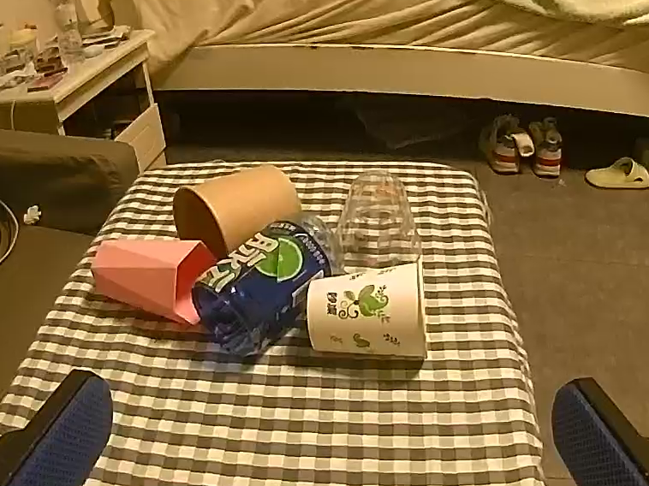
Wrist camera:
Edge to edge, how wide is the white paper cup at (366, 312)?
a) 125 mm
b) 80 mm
b
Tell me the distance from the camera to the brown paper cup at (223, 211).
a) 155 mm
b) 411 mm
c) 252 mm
b
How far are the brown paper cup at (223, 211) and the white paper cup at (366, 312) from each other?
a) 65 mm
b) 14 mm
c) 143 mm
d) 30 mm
c
